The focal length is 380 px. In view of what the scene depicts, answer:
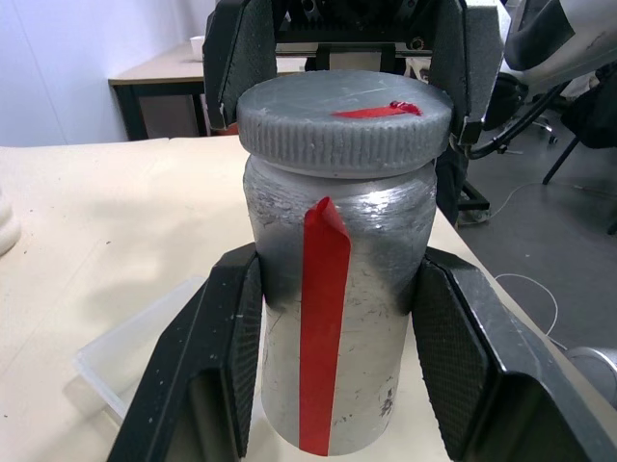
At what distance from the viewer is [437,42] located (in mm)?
98

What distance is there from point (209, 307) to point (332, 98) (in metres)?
0.048

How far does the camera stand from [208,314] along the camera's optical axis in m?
0.068

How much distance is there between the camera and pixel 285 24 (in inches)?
5.48

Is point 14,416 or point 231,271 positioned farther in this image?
point 14,416

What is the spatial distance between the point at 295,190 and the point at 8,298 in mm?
398

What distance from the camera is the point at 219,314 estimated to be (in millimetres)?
68

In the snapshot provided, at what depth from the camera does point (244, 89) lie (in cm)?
9.3

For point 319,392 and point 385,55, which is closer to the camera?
point 319,392

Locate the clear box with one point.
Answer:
[124,361]

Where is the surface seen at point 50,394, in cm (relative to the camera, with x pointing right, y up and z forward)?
(-18.1, -11.4, 26.2)

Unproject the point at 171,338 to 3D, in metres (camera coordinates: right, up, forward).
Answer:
(-0.024, -0.019, 0.066)

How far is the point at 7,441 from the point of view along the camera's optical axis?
23.6 centimetres

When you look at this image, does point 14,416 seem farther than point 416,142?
Yes

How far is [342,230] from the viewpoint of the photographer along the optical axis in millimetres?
72

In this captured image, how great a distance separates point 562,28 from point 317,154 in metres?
0.300

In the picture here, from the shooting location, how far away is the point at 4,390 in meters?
0.266

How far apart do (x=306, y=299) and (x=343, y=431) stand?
4.4 centimetres

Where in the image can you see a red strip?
[322, 336]
